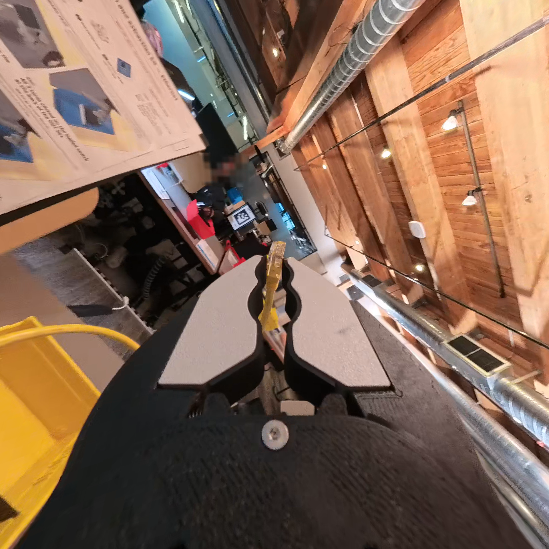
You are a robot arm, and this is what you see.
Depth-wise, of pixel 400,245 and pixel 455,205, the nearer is pixel 455,205.
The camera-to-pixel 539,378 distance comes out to 2.7 metres.
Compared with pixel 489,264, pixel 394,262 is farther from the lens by 1.7 metres.
